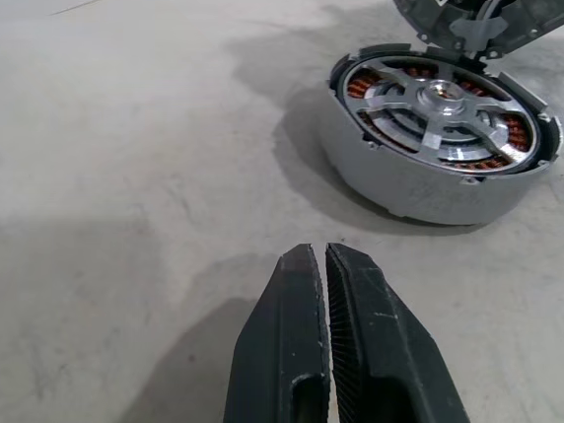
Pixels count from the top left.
Which is closer: pixel column 401, row 273, pixel column 249, row 141? Answer in a sentence.
Of pixel column 401, row 273 and pixel column 249, row 141, the camera is closer to pixel column 401, row 273.
Quick one: depth of pixel column 259, row 323? Answer in a sentence.
Relative to the camera, pixel column 259, row 323 sits at a depth of 2.7 inches.
how far is pixel column 286, row 258 from the motor housing at column 438, row 133 in real life
Answer in a sentence.
The 3D distance between the motor housing at column 438, row 133 and pixel column 286, row 258 comes to 3.6 inches.
Pixel column 189, row 153 or pixel column 286, row 258: which one is nearer the camera? Answer in a sentence.
When pixel column 189, row 153 and pixel column 286, row 258 are compared by distance to the camera, the closer is pixel column 286, row 258.
Distance of the motor housing at column 438, row 133 from the lens? Answer in a sentence.
The depth of the motor housing at column 438, row 133 is 5.7 inches.
Estimate the camera's range to pixel column 28, row 218. Answer in a sentence.
Judging by eye, pixel column 28, row 218 is 5.2 inches from the camera.
